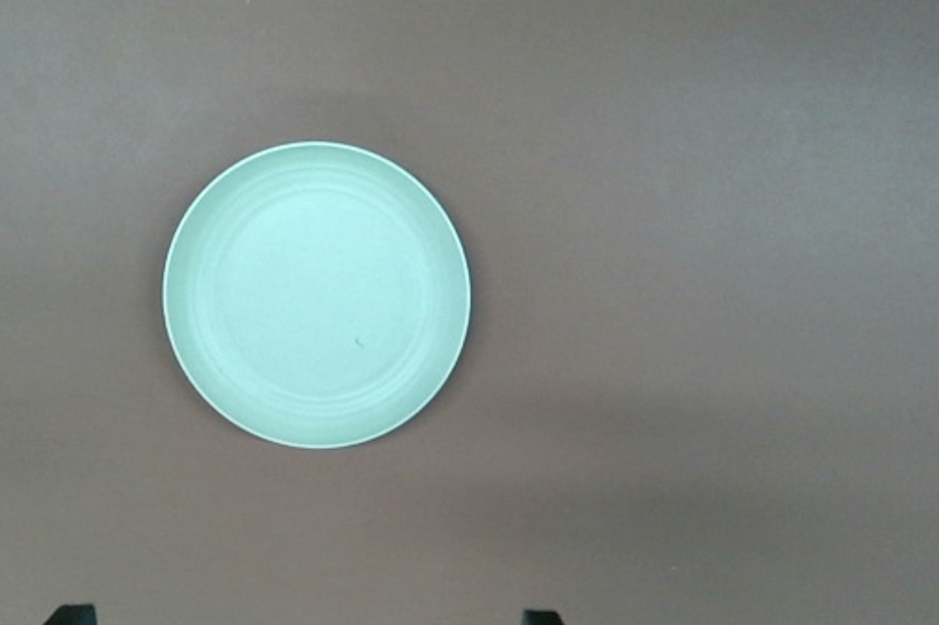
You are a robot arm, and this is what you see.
Question: How wide should I open the fingers to get around the green plate at [318, 278] (centimetres)? Roughly is fine.
Answer: 23 cm.

